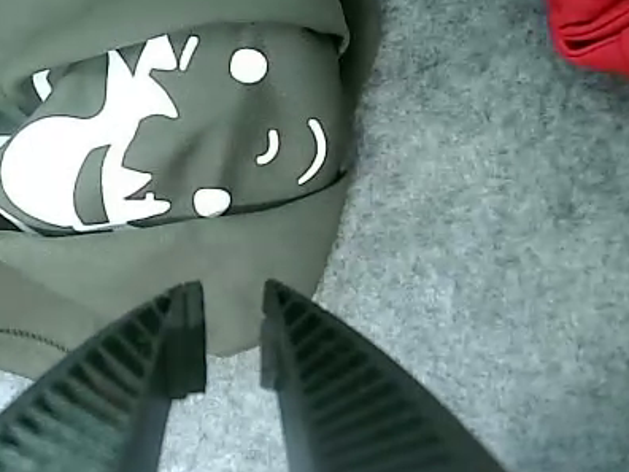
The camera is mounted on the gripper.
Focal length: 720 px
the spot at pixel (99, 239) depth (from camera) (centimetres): 21
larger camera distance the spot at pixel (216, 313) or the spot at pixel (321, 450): spot at pixel (216, 313)
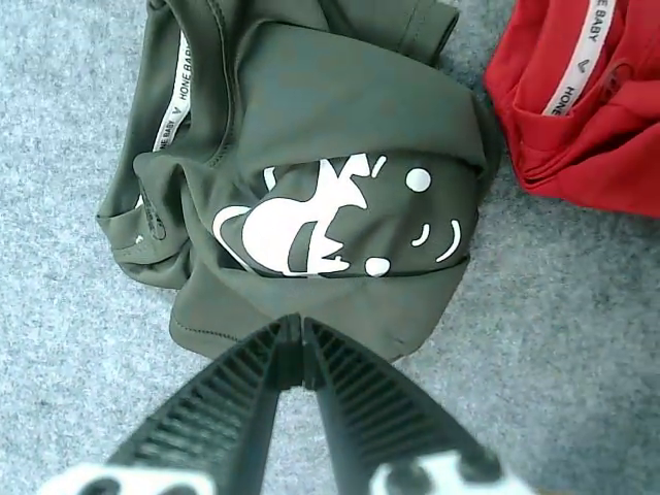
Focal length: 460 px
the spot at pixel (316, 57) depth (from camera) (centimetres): 20
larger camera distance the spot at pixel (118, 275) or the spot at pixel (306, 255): spot at pixel (118, 275)
